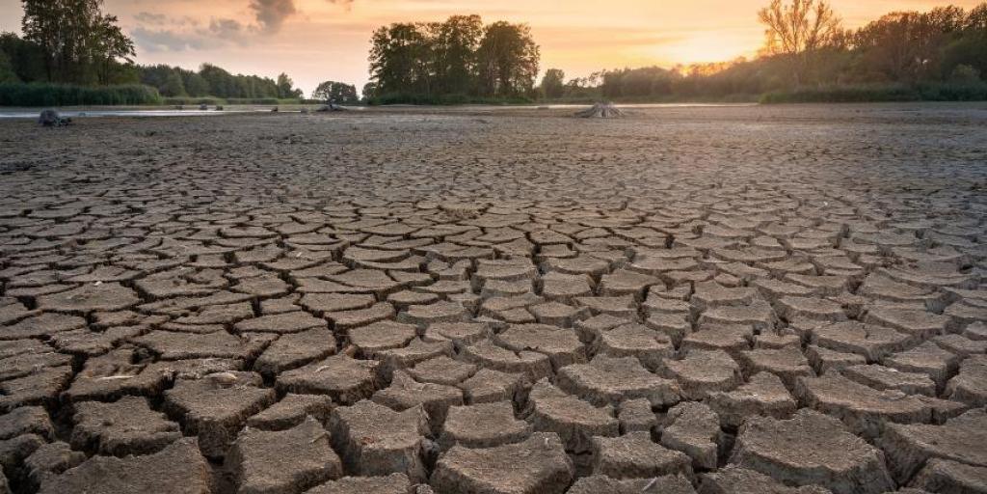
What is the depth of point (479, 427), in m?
1.528
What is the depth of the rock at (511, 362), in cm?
189.8
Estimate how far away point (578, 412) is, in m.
1.562
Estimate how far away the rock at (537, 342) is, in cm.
204.1
